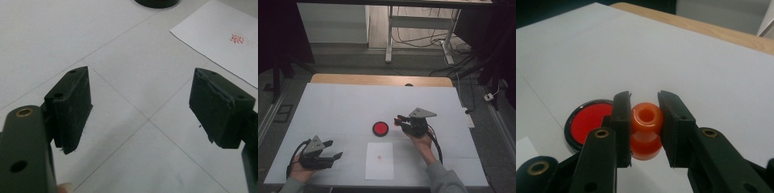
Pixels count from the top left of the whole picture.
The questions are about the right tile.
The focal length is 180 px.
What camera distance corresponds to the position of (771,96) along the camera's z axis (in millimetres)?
220

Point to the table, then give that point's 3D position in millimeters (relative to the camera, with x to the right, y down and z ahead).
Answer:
[693,80], at (66, -23, 246)

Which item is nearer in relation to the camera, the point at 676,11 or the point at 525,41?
the point at 525,41

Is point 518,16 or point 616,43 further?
point 518,16

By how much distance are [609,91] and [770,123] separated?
183 mm

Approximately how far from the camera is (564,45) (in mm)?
330

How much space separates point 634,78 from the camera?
0.25 metres

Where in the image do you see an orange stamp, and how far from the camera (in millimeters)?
(645, 129), 87 millimeters

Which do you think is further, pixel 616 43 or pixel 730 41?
pixel 730 41

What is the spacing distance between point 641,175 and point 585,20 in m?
0.40

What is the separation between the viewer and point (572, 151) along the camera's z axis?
16.7 cm

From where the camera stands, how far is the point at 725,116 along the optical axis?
199mm

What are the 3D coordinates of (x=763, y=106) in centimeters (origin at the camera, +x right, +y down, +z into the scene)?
(13.3, 1.1, 21.0)

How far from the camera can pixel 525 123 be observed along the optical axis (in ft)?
0.64

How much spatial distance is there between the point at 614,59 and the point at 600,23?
169 millimetres

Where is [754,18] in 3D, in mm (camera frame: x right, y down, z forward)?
(822, -591, 1389)

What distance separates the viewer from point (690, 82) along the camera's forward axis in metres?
0.24

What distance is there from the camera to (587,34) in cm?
36.0

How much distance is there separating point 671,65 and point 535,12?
42.7cm
